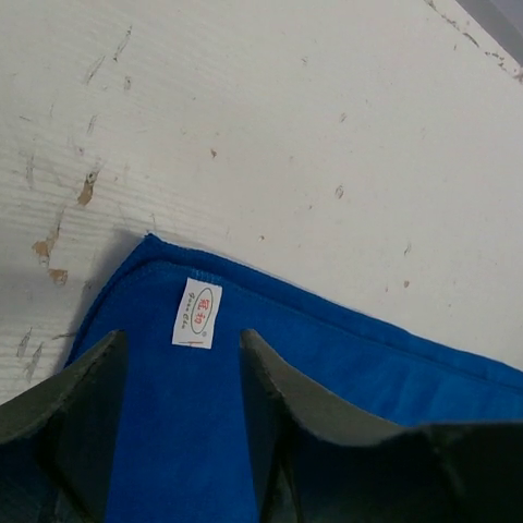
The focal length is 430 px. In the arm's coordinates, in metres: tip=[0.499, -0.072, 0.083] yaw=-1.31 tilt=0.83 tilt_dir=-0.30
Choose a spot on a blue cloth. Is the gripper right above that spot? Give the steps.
Blue cloth: pixel (182, 469)
Spot straight below the gripper: (119, 295)
Gap right in the image ≈ 0.036 m
Gap up in the image ≈ -0.107 m
Image right, in the arm's axes = (cos(yaw), sin(yaw)) = (cos(-1.31), sin(-1.31)) = (0.258, -0.966)
Image up, in the arm's axes = (-sin(yaw), cos(yaw)) = (0.966, 0.258)
Move = gap right × image right + gap up × image up = 0.036 × (0.258, -0.966) + (-0.107) × (0.966, 0.258) = (-0.094, -0.062) m
Target = tip + move = (0.499, -0.072) + (-0.094, -0.062) = (0.405, -0.134) m
Distance to move = √((-0.094)² + (-0.062)²) = 0.113 m
Lined up (within 0.02 m)? 0.113 ≥ 0.02, so no
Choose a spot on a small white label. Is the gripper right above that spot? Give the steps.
Small white label: pixel (198, 305)
Spot straight below the gripper: (119, 295)
Gap right in the image ≈ 0.046 m
Gap up in the image ≈ -0.011 m
Image right, in the arm's axes = (cos(yaw), sin(yaw)) = (cos(-1.31), sin(-1.31)) = (0.258, -0.966)
Image up, in the arm's axes = (-sin(yaw), cos(yaw)) = (0.966, 0.258)
Move = gap right × image right + gap up × image up = 0.046 × (0.258, -0.966) + (-0.011) × (0.966, 0.258) = (0.001, -0.047) m
Target = tip + move = (0.499, -0.072) + (0.001, -0.047) = (0.500, -0.119) m
Distance to move = √(0.001² + (-0.047)²) = 0.047 m
Lined up (within 0.02 m)? 0.047 ≥ 0.02, so no
